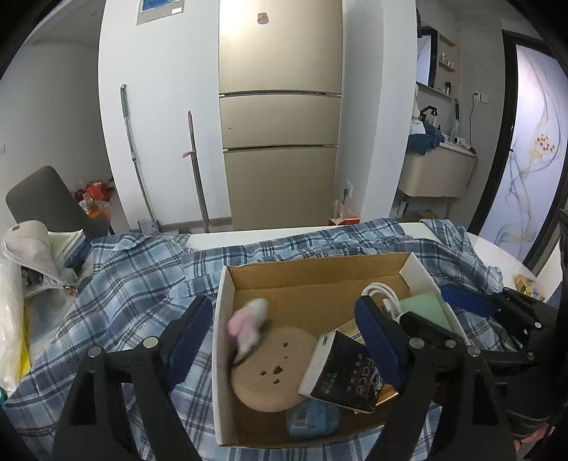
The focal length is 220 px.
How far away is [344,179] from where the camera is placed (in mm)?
1448

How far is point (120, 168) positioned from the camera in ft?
3.879

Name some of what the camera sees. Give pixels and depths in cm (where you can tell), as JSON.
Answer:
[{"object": "round tan disc", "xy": [273, 369], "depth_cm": 14.6}, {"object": "blue plaid shirt", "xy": [142, 284], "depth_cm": 22.5}, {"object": "fridge", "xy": [280, 142], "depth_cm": 87.9}, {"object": "grey chair", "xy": [39, 199]}, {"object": "dark packet", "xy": [344, 372], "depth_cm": 11.6}, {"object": "open cardboard box", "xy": [227, 355], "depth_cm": 16.9}]

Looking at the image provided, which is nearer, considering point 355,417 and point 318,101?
point 355,417

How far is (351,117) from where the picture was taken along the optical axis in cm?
118.5

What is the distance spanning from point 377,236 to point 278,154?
27.30 inches

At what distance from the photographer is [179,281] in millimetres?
260

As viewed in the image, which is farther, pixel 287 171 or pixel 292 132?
pixel 287 171

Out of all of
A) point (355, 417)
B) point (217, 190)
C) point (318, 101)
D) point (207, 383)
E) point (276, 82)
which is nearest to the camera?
point (355, 417)

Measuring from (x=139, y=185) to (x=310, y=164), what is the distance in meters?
1.218

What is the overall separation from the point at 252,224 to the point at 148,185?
2.939ft

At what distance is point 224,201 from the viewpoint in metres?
1.535

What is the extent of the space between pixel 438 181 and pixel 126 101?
2.176 metres

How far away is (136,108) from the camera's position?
0.978 m

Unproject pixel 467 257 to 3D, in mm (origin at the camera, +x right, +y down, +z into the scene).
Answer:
(279, 28, 243)

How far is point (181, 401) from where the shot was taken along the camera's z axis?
0.458 ft

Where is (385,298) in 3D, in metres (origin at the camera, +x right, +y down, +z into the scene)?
(0.110, 0.064, 0.212)

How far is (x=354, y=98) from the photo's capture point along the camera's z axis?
3.594 feet
